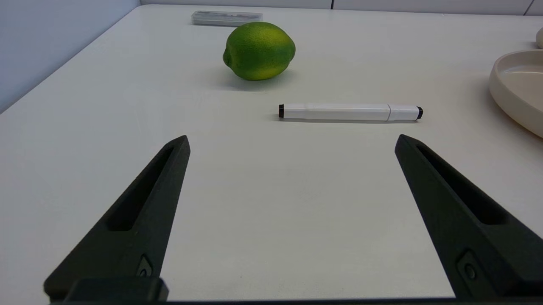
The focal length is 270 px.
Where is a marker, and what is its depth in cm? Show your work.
Location: (306, 111)
Edges: (278, 111), (422, 112)
Size in the image = √((422 − 278)² + (112 − 111)²) = 144 px
Real size ≈ 15.1 cm
Distance from the camera = focal length × real size / size in the image = 270 × 15.1 / 144 = 28.3 cm
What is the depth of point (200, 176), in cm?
23.0
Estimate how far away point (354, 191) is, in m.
0.22
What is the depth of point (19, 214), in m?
0.20
